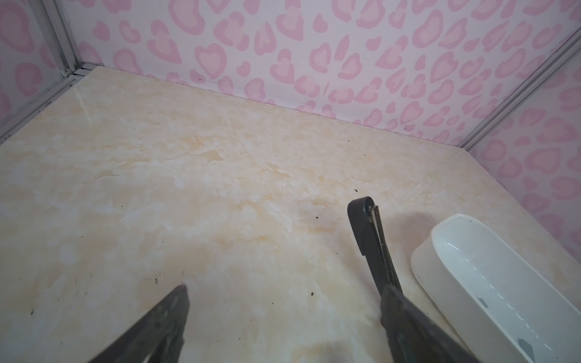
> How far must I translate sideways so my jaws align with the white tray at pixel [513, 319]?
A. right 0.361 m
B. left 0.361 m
A
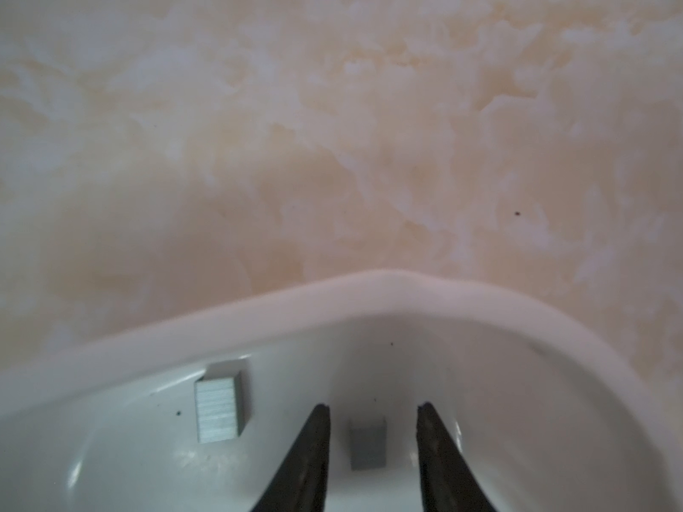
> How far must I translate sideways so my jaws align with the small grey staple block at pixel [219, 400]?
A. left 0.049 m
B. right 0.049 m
A
